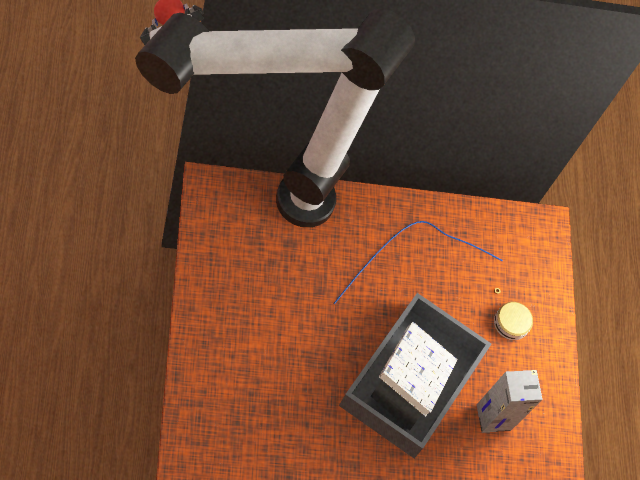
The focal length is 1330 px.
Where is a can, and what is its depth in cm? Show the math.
Location: (513, 320)
Endpoints: (500, 307), (526, 333)
Size in pixels = √((526 - 500)² + (333 - 307)²) = 37 px
Real size ≈ 8.4 cm
Distance = focal length · real size / size in pixels = 1330 · 8.4 / 37 = 301.9 cm
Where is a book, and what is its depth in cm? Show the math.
Location: (418, 368)
Endpoints: (395, 348), (442, 388)
Size in pixels = √((442 - 395)² + (388 - 348)²) = 62 px
Real size ≈ 13.5 cm
Distance = focal length · real size / size in pixels = 1330 · 13.5 / 62 = 289.6 cm
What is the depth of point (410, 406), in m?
2.856
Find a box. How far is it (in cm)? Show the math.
Location: (509, 401)
Endpoints: (493, 385), (524, 416)
Size in pixels = √((524 - 493)² + (416 - 385)²) = 44 px
Real size ≈ 9.6 cm
Distance = focal length · real size / size in pixels = 1330 · 9.6 / 44 = 290.2 cm
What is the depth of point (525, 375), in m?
2.790
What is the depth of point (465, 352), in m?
3.022
